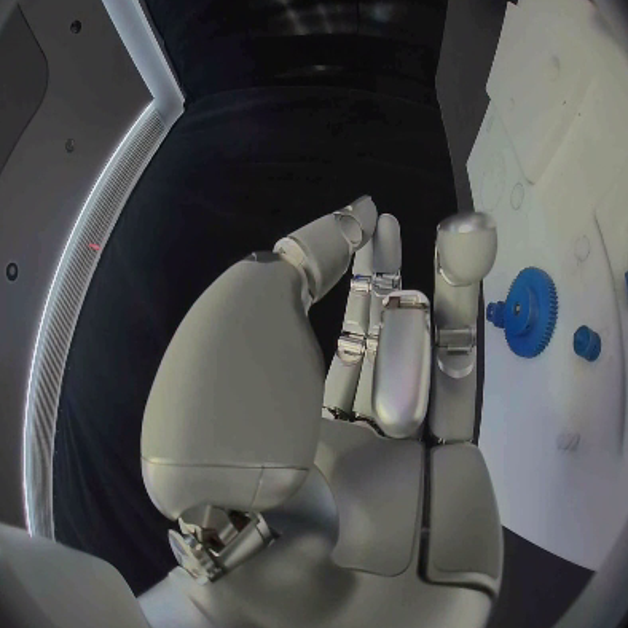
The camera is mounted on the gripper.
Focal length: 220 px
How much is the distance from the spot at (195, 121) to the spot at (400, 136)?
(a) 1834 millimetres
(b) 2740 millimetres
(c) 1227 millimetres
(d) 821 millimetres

c

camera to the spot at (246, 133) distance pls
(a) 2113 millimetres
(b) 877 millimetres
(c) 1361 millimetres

b

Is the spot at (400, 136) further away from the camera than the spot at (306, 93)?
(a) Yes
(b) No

b

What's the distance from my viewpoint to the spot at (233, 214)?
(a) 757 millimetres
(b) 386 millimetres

a

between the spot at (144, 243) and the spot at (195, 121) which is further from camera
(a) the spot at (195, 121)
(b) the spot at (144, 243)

a

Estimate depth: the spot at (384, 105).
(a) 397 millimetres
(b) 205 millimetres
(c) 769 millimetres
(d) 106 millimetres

c

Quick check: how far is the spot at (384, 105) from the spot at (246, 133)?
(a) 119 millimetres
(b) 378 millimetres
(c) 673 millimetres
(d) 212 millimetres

c

